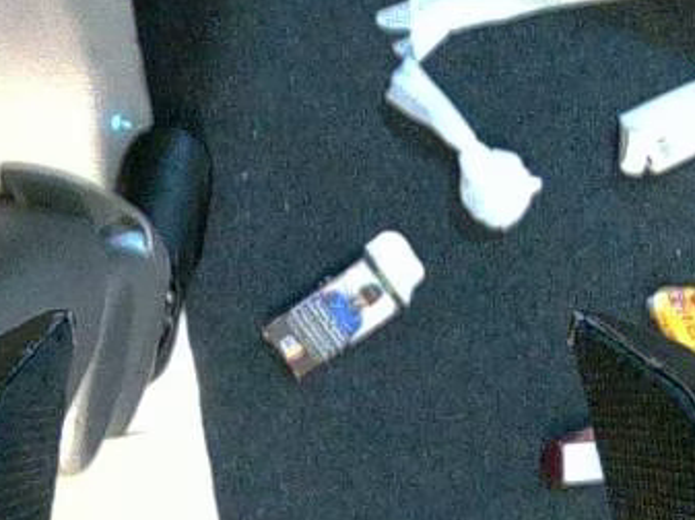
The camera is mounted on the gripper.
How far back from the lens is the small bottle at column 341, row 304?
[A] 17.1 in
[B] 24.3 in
B
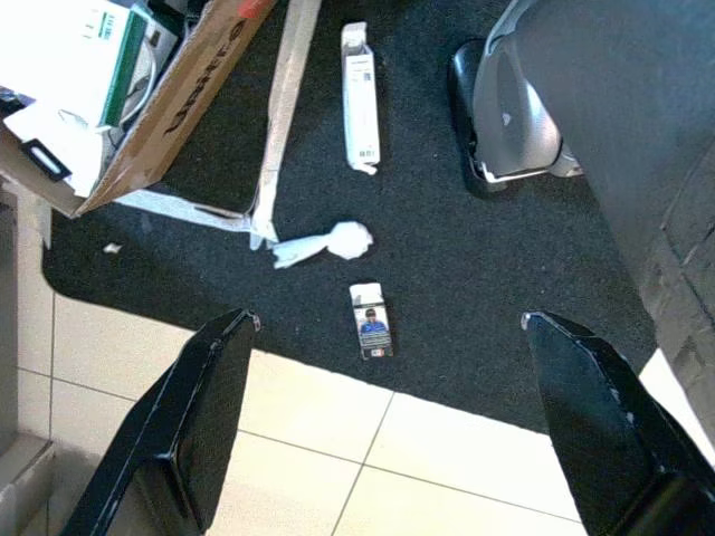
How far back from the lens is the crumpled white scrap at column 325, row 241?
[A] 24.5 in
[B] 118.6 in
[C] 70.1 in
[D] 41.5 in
A
